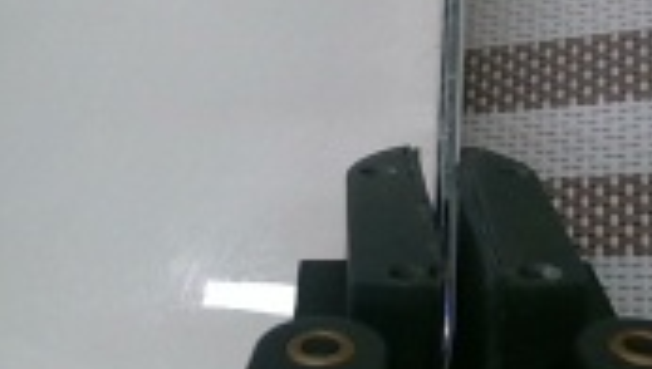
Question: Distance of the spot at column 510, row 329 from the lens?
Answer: 7.2 cm

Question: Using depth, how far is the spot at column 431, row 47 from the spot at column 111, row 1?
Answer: 8.3 cm

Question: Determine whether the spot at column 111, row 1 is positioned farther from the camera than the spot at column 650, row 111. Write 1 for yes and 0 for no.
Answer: 1

